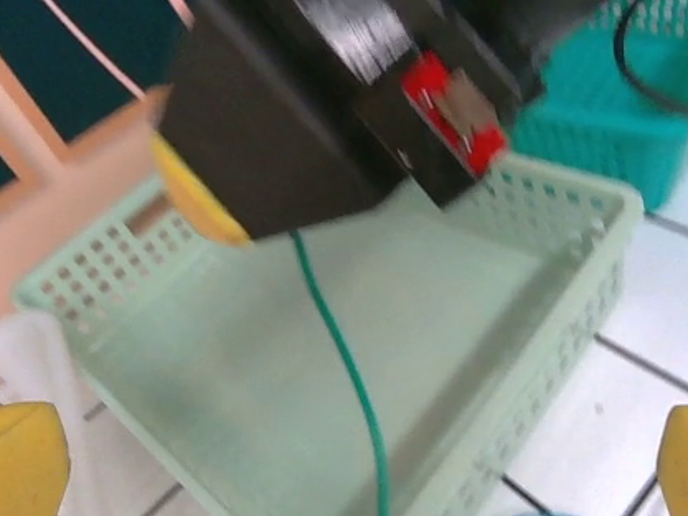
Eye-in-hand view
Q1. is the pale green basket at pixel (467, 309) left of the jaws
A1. no

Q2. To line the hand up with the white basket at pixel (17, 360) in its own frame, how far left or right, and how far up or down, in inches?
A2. 8.1in left; 7.5in down

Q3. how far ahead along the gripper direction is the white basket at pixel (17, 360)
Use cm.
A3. around 23.8cm

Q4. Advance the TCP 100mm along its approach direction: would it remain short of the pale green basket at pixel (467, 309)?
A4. yes

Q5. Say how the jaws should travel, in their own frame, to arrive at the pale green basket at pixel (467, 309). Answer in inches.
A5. 2.8in right; 7.0in down; 10.9in forward

